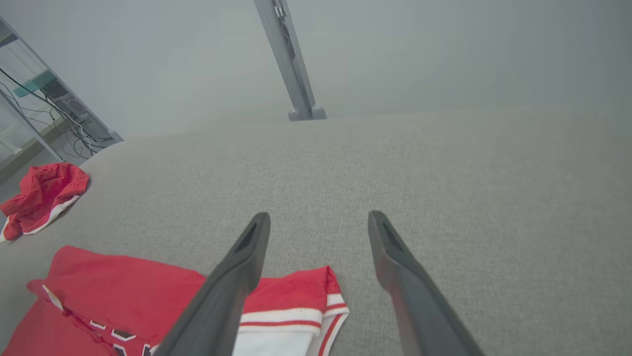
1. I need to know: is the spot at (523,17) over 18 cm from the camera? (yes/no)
yes
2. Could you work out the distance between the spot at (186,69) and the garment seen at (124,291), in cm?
67.8 cm or so.
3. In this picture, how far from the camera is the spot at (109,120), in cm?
About 102.2 cm from the camera.
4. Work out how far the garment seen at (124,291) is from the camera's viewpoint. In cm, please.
Close to 26.1 cm.
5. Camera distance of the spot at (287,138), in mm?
Looks like 381 mm.
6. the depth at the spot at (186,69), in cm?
Maybe 70.7 cm.
